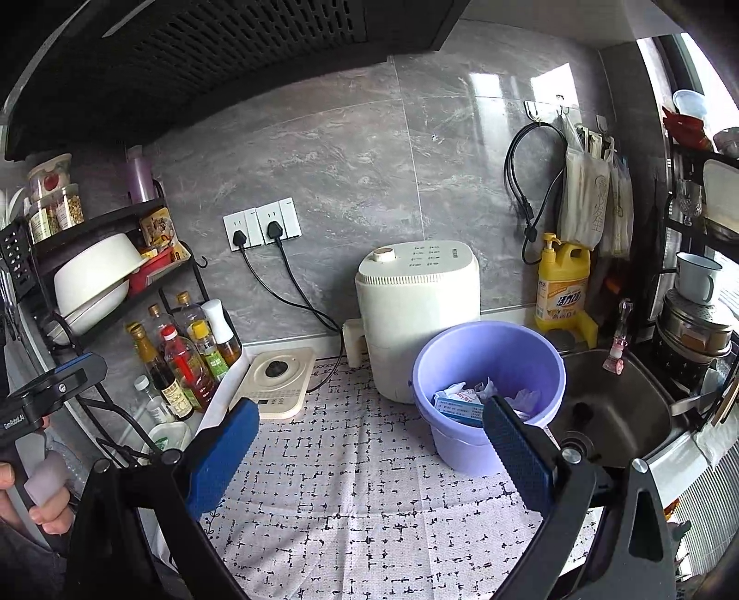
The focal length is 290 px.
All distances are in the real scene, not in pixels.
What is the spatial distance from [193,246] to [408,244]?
520mm

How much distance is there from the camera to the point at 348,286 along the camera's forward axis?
64.7 cm

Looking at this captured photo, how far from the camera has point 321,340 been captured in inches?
27.67

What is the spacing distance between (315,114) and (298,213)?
0.222 meters

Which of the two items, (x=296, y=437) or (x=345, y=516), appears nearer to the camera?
(x=345, y=516)

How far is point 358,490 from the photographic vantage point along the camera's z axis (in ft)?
1.222

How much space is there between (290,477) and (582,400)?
687mm

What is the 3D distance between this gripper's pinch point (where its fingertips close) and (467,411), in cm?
27.9

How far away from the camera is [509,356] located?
0.395 m

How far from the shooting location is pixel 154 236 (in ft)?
1.790

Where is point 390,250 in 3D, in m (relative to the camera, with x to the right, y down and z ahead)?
(0.035, -0.112, 0.476)

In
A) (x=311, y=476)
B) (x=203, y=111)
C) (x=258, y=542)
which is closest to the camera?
(x=258, y=542)

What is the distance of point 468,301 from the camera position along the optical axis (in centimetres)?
40.5

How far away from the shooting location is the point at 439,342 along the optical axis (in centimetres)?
39.3

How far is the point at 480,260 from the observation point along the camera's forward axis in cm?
61.1

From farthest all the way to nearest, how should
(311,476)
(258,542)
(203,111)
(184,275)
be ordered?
(184,275)
(203,111)
(311,476)
(258,542)

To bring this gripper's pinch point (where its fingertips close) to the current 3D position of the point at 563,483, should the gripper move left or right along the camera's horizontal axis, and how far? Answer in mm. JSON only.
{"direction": "right", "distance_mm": 53}

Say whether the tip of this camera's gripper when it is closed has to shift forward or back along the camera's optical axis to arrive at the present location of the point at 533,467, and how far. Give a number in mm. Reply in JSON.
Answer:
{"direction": "back", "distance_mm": 63}

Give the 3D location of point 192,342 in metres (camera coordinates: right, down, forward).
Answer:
(-0.405, 0.060, 0.557)

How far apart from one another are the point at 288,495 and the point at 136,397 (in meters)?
0.474

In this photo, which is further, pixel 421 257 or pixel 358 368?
pixel 358 368

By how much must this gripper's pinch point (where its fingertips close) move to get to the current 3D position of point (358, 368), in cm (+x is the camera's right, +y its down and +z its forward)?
(-2.7, 8.3, 51.6)

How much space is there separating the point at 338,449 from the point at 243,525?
21.7 cm

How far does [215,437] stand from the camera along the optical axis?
0.260 feet

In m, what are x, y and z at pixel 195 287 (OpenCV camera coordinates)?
(-0.450, -0.076, 0.635)

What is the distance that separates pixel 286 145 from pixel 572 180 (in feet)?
2.030

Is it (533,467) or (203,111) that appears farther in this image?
(203,111)
